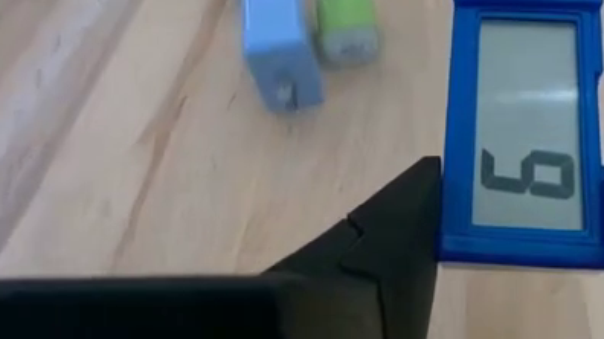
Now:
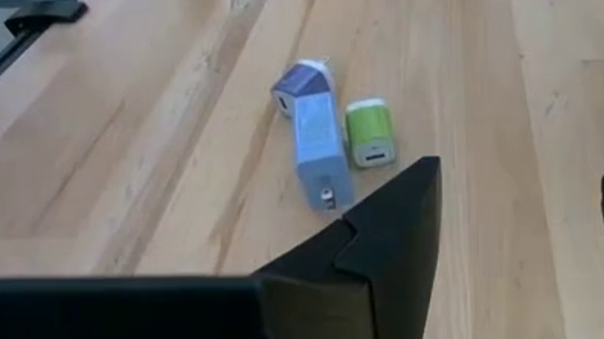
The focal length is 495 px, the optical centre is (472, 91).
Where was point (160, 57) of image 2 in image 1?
out of view
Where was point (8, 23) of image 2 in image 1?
out of view
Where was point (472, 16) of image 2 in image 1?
out of view
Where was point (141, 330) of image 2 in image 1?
on the gripper
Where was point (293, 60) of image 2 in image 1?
out of view
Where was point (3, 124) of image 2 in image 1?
out of view
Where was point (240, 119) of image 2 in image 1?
out of view
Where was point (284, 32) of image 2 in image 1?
out of view
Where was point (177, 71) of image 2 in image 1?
out of view
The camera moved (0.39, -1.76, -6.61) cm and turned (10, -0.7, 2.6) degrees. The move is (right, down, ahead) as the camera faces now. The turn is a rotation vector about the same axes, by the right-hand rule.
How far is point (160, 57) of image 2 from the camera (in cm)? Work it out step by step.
Same point in image 1: out of view, so can't triangulate
Depth by eye ≈ 41.6 cm
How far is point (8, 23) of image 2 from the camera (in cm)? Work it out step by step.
Same point in image 1: out of view, so can't triangulate
Depth by eye ≈ 44.4 cm
